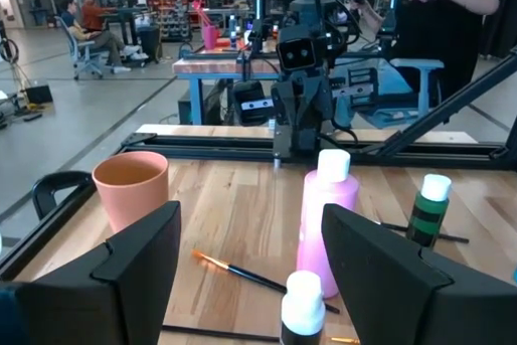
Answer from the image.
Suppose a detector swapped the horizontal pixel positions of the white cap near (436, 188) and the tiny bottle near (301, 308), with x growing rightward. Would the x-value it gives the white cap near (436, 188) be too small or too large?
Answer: too small
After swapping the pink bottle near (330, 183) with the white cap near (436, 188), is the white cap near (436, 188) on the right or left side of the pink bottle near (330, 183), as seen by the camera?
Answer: left
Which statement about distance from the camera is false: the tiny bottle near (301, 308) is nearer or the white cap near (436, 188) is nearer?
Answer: the white cap is nearer
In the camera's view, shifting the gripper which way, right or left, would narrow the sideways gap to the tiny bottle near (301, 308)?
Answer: right
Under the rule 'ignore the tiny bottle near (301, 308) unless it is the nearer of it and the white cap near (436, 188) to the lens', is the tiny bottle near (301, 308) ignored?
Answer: no
